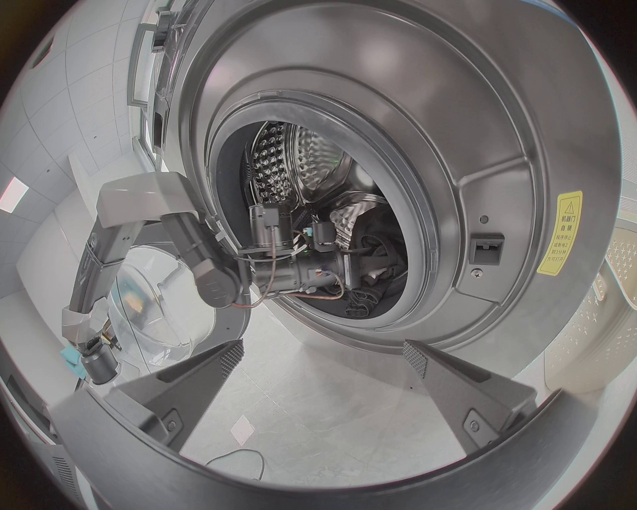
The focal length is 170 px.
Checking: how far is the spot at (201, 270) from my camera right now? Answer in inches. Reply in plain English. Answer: The distance from the camera to the spot at (201, 270) is 7.0 in.
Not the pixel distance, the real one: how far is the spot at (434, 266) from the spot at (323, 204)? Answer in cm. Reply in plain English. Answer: The distance of the spot at (434, 266) from the spot at (323, 204) is about 44.7 cm.
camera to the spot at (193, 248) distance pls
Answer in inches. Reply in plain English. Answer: Relative to the camera, the spot at (193, 248) sits at a depth of 6.9 in.
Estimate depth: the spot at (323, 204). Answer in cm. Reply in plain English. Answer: Relative to the camera, the spot at (323, 204) sits at a depth of 52.3 cm.
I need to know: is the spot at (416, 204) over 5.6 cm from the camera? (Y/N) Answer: Y
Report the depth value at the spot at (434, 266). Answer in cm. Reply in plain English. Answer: The estimated depth of the spot at (434, 266) from the camera is 11.4 cm.
